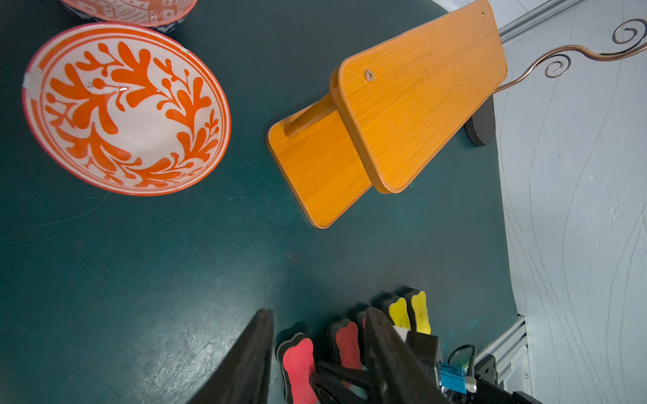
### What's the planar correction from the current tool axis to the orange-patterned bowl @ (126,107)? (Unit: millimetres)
left 160 millimetres, then up 64 millimetres

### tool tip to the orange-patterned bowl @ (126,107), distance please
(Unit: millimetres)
approx. 220 millimetres

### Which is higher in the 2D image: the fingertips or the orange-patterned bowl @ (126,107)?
the orange-patterned bowl @ (126,107)

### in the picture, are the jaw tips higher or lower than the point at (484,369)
higher

